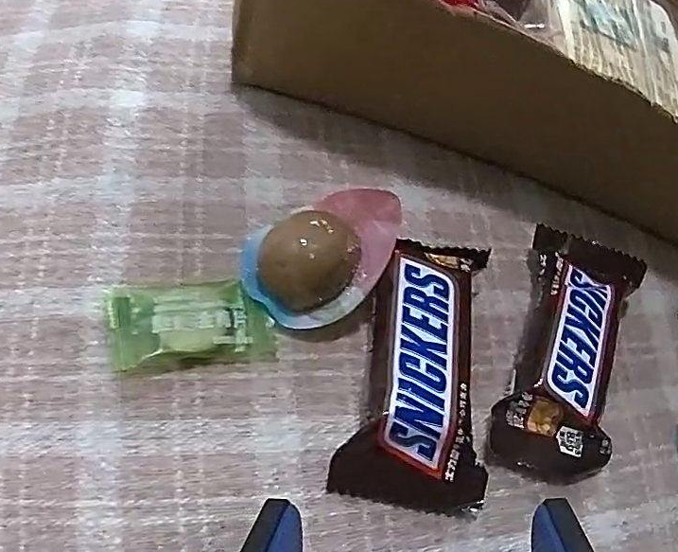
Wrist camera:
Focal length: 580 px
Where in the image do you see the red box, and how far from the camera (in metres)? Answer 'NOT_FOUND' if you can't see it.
NOT_FOUND
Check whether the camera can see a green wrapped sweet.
yes
